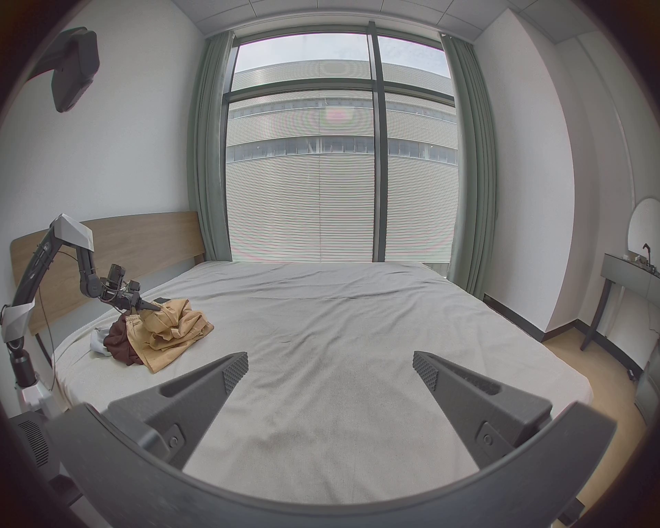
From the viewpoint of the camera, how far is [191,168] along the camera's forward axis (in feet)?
4.08

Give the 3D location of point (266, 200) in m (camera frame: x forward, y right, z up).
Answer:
(1.502, -0.566, 0.568)

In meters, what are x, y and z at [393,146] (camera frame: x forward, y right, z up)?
(1.297, 0.544, 0.995)

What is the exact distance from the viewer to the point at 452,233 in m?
1.45

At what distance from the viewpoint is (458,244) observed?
1.36 metres

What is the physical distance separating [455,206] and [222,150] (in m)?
2.23

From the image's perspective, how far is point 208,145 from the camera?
45.91 inches

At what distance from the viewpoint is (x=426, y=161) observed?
1311 millimetres

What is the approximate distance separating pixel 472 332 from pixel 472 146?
5.188 feet

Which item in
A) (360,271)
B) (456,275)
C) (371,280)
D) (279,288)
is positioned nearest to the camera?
(279,288)

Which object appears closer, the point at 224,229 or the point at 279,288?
the point at 279,288

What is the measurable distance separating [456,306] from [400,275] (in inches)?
17.73

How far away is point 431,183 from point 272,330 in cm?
163.3

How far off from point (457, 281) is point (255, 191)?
2.02m

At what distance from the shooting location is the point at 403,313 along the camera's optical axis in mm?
684

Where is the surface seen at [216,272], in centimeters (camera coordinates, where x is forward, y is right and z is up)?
(118.1, -83.8, -6.1)

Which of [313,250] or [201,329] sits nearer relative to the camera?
[201,329]

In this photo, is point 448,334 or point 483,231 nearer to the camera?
point 448,334

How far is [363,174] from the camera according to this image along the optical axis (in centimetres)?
145.7

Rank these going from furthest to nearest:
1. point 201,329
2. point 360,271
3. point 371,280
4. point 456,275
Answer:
point 456,275 > point 360,271 > point 371,280 > point 201,329

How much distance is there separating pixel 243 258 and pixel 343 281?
1.08 meters

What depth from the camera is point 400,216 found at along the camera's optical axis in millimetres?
1440

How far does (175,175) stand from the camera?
1129 mm
